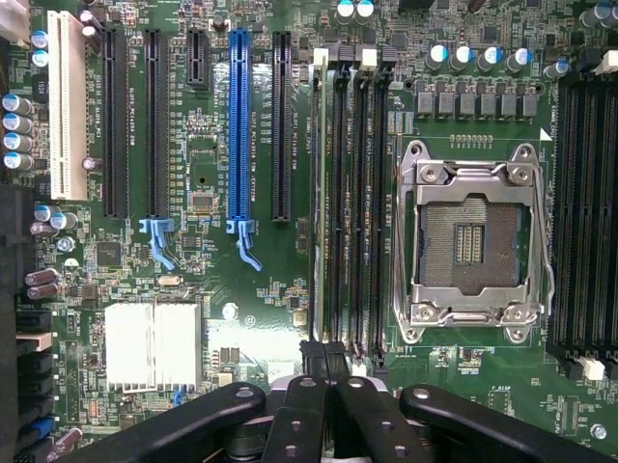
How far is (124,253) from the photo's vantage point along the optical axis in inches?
7.56

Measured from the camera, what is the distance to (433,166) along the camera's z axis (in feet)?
0.62

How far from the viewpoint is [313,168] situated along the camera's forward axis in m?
0.19

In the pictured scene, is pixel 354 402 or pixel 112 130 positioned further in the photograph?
pixel 112 130

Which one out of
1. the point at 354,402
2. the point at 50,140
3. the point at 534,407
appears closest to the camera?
the point at 354,402

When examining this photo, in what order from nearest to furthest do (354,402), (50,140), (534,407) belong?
1. (354,402)
2. (50,140)
3. (534,407)

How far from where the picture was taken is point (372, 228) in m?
0.19

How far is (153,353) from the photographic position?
0.19 metres

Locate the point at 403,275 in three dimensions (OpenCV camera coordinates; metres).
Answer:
(0.048, 0.020, 0.192)

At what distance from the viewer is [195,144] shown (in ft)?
0.62

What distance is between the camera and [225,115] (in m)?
0.19

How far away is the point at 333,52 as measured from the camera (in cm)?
18.0

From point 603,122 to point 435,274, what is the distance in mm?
115

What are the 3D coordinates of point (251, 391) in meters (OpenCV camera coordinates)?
(-0.015, 0.042, 0.103)

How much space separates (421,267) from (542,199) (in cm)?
7.2

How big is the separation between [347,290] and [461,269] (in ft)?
0.19

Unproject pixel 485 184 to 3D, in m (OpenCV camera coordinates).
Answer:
(0.087, -0.025, 0.186)

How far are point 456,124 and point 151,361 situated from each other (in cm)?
19.3

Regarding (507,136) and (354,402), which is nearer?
(354,402)

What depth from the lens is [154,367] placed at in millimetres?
186

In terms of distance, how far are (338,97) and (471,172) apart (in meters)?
0.08

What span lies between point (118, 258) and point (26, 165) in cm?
6.3

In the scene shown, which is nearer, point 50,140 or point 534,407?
point 50,140
